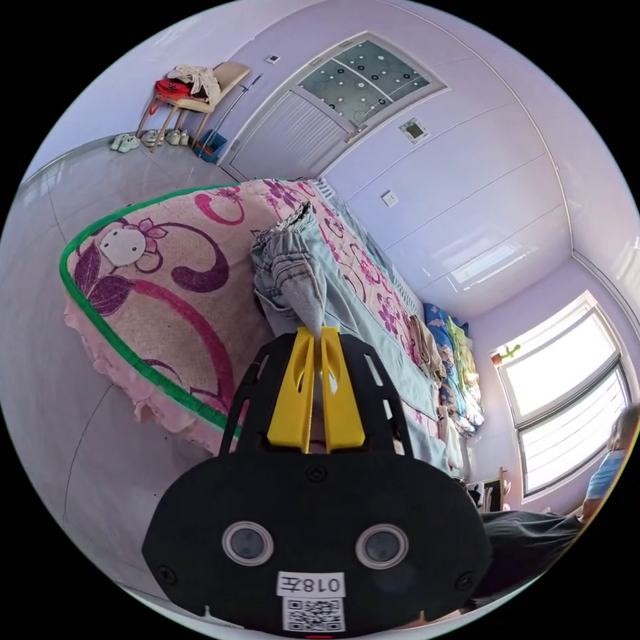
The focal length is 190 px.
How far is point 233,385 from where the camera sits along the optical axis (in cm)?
23.0

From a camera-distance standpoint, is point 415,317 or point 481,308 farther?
point 481,308

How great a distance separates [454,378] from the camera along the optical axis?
1.094 m

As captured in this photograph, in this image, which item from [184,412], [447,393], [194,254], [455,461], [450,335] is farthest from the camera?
[450,335]

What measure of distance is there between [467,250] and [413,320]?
114.1cm

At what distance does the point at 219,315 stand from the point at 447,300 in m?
2.225

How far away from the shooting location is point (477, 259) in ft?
4.771

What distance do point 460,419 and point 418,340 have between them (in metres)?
0.688

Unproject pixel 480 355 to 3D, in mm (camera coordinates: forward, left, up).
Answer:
(1562, -1707, -362)

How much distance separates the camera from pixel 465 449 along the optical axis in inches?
43.25

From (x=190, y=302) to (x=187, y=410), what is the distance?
14.1cm

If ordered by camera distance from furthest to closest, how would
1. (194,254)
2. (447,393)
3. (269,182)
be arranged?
(447,393) > (269,182) > (194,254)

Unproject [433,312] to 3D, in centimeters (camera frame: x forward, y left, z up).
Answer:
(169.0, -113.2, 7.8)

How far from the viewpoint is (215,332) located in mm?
233

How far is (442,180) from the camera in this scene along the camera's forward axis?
3.714ft

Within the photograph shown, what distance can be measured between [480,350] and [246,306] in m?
2.282

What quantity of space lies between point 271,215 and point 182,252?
0.314 metres

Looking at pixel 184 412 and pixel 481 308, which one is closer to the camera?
pixel 184 412

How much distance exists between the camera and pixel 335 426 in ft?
0.215

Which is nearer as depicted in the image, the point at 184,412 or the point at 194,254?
the point at 184,412

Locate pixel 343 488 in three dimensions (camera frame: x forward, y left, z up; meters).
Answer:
(0.041, -0.007, -0.048)

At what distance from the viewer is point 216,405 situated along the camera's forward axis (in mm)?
209

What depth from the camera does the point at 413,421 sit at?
0.542 metres
